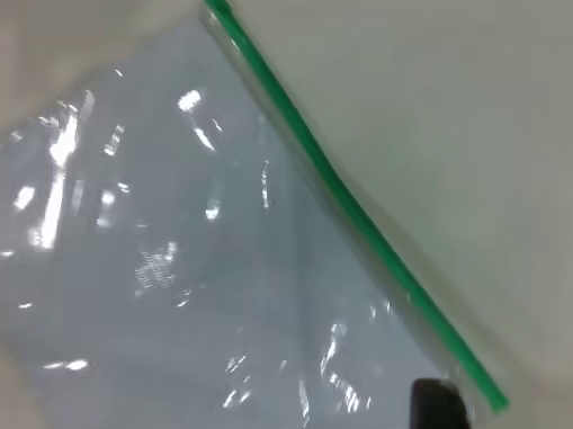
Next, the distance between point (80, 85) and point (157, 318).
A) 16.4 cm
B) 34.7 cm
A
Does point (298, 46) fall at a range of less than 30 cm from the camera?
A) Yes
B) No
B
Let me know the depth of point (472, 384).
A) 9.2 cm
B) 4.5 cm
C) 37.7 cm
D) 18.6 cm
C
What's the camera's distance to point (80, 85)?
A) 72.9 cm
B) 46.0 cm
B
Point (157, 163) — depth?
A) 27.0 cm
B) 43.8 cm
C) 16.6 cm
B
Work out how far point (467, 221) is from point (157, 163).
A) 19.5 cm
B) 40.5 cm
C) 9.4 cm
A
